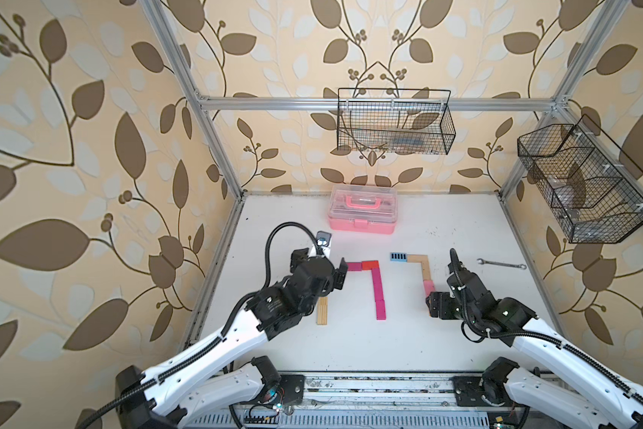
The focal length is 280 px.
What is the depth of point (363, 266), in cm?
98.4
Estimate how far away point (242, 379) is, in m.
0.604
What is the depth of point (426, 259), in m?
1.029
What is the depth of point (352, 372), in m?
0.797
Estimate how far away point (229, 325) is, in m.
0.473
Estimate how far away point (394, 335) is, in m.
0.849
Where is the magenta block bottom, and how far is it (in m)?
(381, 312), 0.889 m
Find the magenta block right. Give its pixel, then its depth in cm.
(378, 292), 92.9 cm
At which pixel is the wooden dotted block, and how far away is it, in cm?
(426, 273), 98.0 cm
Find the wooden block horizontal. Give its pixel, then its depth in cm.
(422, 258), 102.0 cm
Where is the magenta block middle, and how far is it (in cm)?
(377, 278), 97.0 cm
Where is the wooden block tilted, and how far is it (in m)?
(322, 306), 0.898 m
